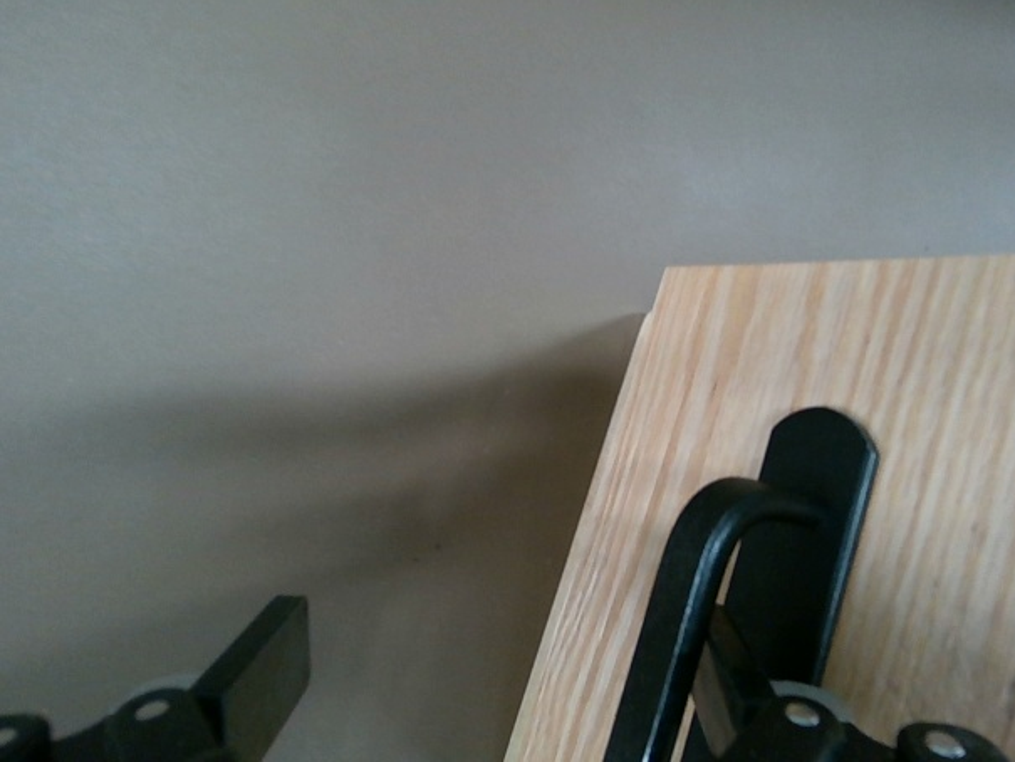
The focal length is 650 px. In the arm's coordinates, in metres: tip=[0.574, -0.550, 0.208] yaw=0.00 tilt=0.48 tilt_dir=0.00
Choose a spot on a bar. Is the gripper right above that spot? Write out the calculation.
Bar: pixel (678, 628)
Spot straight below the gripper: (337, 414)
Error right in the picture ~ 0.023 m
Error up in the picture ~ 0.002 m
Picture right, in the arm's axes = (cos(yaw), sin(yaw)) = (cos(0.00), sin(0.00)) = (1.000, 0.000)
Picture up, in the arm's axes = (-sin(yaw), cos(yaw)) = (0.000, 1.000)
Move = error right * picture right + error up * picture up = 0.023 * (1.000, 0.000) + 0.002 * (0.000, 1.000) = (0.023, 0.002) m
Goal = tip + move = (0.574, -0.550) + (0.023, 0.002) = (0.597, -0.548) m
Distance to move = sqrt(0.023**2 + 0.002**2) = 0.023 m
Lined up (within 0.02 m)? 0.023 >= 0.02, so no
